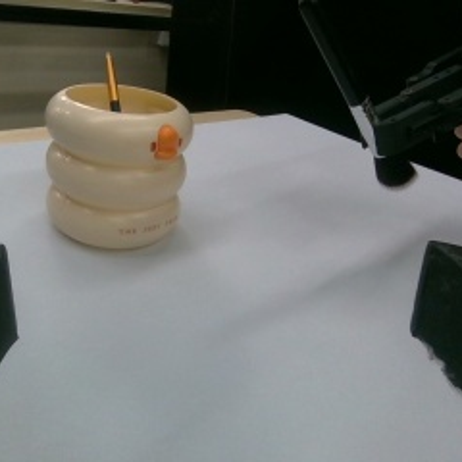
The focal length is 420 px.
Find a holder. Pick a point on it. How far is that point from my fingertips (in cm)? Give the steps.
Where the fingertips would meet: pixel (207, 258), depth: about 11.4 cm
Holder: pixel (114, 174), depth: about 27.0 cm
Ahead = object depth - fingertip depth = 27.0 - 11.4 = 15.6 cm
Right of the fingertips: about -4.7 cm
Down from the fingertips: about -4.4 cm
Total distance = sqrt(ahead^2 + right^2 + down^2) = sqrt(15.6^2 + (-4.7)^2 + (-4.4)^2) = 16.9 cm
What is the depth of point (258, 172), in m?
0.48
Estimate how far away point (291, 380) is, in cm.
22.3
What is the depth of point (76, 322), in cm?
23.8
